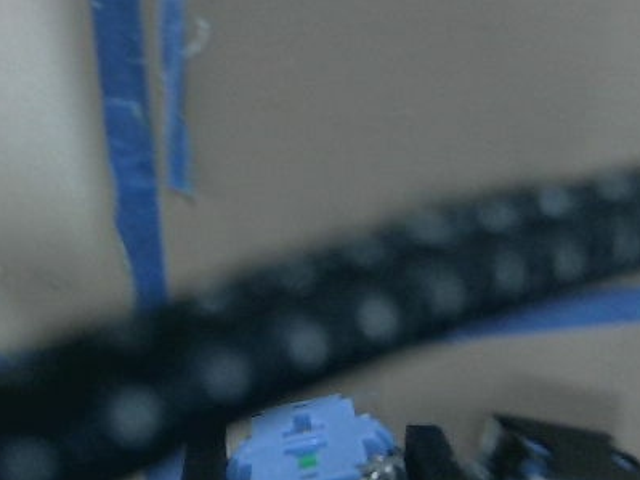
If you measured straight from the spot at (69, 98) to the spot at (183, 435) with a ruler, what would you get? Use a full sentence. A straight line from the spot at (69, 98) to the spot at (183, 435) would be 8.3 cm long.
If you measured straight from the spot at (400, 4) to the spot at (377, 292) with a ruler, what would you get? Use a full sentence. A straight line from the spot at (400, 4) to the spot at (377, 292) would be 6.6 cm long.
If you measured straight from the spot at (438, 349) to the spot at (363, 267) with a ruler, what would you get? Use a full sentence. A straight line from the spot at (438, 349) to the spot at (363, 267) would be 2.9 cm long.
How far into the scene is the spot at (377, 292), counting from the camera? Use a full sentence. In camera coordinates, the spot at (377, 292) has a depth of 17.7 cm.
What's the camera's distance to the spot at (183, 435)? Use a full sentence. From where the picture was taken, the spot at (183, 435) is about 17.9 cm away.
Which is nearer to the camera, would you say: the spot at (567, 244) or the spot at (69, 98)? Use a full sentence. Looking at the spot at (567, 244) and the spot at (69, 98), the camera sits closer to the spot at (69, 98).
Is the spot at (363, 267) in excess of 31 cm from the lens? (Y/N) N
